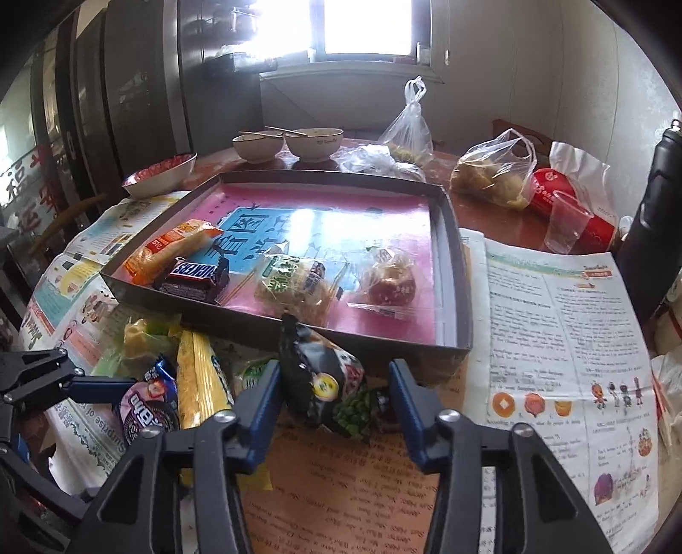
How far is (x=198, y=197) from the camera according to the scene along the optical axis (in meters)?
0.290

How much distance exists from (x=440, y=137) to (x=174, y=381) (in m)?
1.355

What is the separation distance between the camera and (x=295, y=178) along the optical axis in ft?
1.011

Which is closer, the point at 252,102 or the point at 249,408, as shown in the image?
the point at 249,408

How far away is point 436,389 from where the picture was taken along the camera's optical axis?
14.6 centimetres

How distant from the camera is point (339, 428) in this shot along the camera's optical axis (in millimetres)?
112

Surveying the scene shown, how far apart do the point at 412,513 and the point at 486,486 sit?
0.045m

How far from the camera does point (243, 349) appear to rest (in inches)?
6.57

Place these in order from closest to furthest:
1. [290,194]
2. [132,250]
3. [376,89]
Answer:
[132,250]
[290,194]
[376,89]

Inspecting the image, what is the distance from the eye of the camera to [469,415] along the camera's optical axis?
5.16 inches

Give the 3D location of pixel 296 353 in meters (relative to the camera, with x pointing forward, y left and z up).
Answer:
(0.099, 0.016, -0.021)

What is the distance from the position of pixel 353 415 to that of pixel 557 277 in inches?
10.76

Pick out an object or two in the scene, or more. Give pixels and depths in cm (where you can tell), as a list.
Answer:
- red-lined bowl (160, 175): 34.8 cm
- orange pack (171, 247): 20.1 cm
- black snack pack (324, 375): 9.6 cm
- dark box (256, 324): 14.1 cm
- clear cup (567, 222)

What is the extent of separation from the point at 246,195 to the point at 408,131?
1.061 ft

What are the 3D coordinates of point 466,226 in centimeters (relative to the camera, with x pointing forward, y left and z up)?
(28.7, -15.7, 8.8)

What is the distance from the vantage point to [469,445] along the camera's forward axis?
61 millimetres

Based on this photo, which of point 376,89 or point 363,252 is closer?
point 363,252

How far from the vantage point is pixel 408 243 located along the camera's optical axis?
0.231 m
